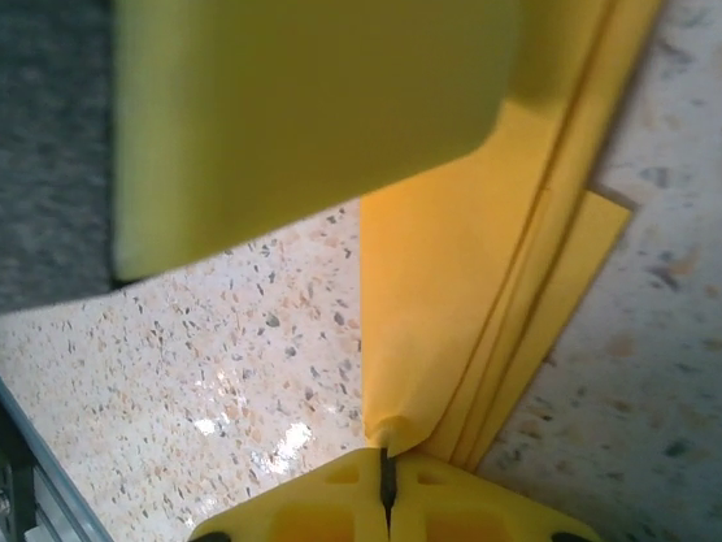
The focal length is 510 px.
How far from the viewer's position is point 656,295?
61 millimetres

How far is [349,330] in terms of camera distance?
9.8 centimetres

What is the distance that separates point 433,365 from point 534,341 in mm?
18

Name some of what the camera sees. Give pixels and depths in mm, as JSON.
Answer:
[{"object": "paper", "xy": [485, 272], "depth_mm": 74}]

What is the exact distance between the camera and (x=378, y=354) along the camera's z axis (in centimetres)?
9.1

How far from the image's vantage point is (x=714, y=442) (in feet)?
0.193

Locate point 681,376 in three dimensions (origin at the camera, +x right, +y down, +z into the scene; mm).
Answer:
(40, 13, 60)

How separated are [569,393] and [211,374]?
94mm

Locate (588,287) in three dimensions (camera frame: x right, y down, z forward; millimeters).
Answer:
(30, 2, 66)

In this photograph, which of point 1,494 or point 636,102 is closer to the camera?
point 636,102

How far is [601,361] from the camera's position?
67mm

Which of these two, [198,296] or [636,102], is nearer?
[636,102]

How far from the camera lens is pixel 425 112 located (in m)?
0.044

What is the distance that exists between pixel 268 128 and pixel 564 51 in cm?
4.5

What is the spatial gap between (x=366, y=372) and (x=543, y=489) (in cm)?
3.6

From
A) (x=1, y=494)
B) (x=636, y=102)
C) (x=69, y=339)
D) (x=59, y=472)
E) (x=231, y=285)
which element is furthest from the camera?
(x=1, y=494)

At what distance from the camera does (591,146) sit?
63 millimetres

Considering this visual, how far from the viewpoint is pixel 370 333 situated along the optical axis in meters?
0.092
